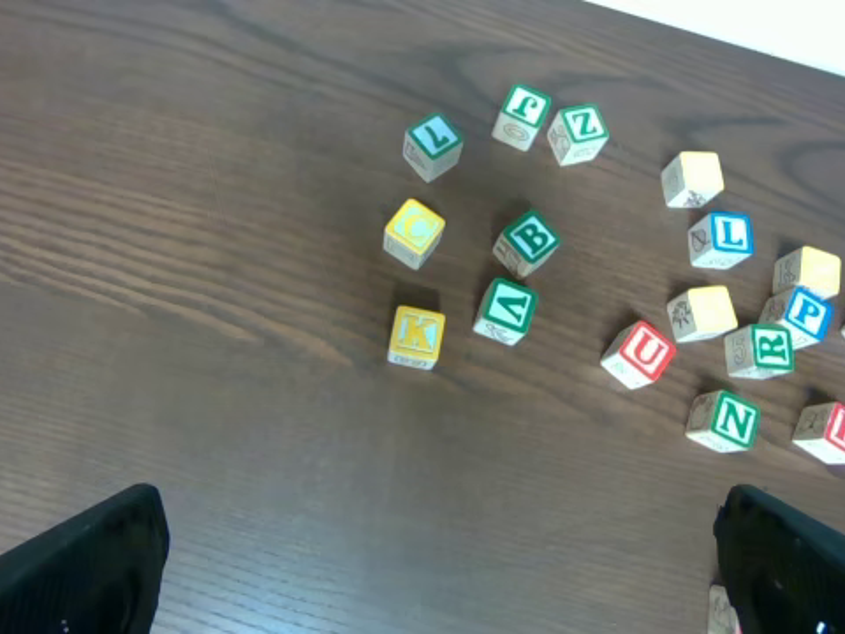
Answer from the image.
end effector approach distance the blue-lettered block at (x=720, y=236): 0.311 m
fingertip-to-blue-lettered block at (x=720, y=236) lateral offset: right by 0.197 m
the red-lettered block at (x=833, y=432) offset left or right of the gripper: right by 0.257 m
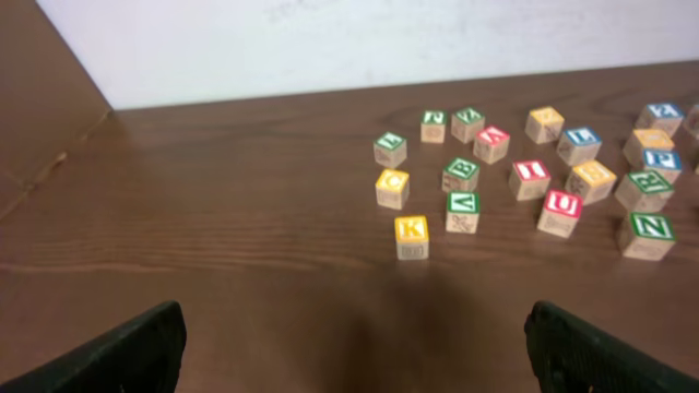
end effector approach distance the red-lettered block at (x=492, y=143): 0.327 m
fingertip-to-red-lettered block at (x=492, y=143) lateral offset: right by 0.162 m
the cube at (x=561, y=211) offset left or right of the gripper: right by 0.197 m
